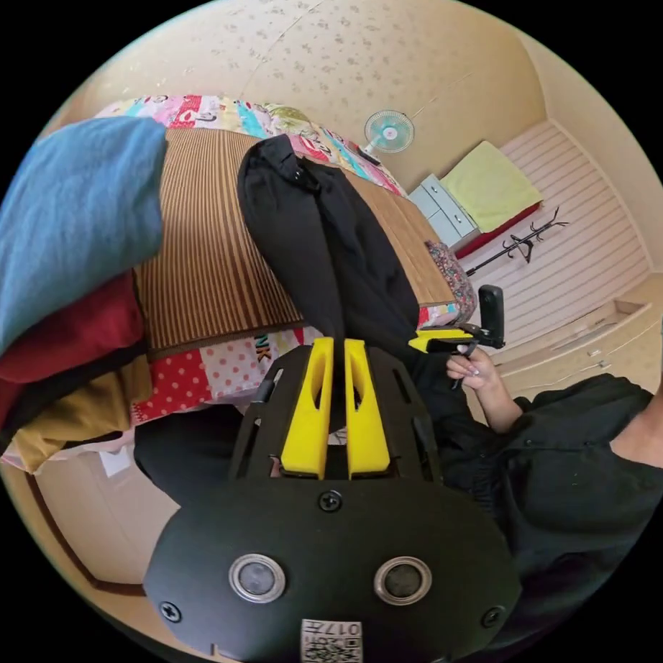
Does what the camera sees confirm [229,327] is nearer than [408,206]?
Yes

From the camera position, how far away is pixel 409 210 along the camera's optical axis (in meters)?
1.194

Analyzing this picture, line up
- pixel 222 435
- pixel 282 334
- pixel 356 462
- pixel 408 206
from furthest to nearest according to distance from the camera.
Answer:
pixel 408 206, pixel 282 334, pixel 222 435, pixel 356 462

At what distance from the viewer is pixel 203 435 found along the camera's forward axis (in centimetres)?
24.2

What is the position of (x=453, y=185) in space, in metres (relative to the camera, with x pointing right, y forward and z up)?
(1.500, 1.885, 1.864)

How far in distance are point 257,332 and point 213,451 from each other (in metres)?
0.198

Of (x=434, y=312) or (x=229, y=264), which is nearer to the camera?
(x=229, y=264)

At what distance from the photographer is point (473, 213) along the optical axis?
5.975 ft

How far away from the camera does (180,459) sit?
0.190 metres

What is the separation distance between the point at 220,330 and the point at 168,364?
0.095m

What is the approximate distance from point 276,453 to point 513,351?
3.131 meters

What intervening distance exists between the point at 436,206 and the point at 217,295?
2687mm

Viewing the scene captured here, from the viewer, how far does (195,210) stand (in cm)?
33.9

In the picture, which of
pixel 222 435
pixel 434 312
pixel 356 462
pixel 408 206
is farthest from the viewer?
pixel 408 206

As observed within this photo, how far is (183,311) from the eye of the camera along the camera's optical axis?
10.42 inches

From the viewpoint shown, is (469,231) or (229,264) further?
(469,231)

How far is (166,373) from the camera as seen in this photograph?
0.228 meters

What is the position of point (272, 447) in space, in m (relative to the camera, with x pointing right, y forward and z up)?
(-0.021, 0.062, -0.040)

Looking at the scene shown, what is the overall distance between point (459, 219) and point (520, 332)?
164.5 centimetres

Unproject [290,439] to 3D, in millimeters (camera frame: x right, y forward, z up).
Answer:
(-15, 66, -39)

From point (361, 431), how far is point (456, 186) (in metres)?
3.003

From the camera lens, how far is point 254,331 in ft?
1.059

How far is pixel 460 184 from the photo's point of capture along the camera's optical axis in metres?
1.815
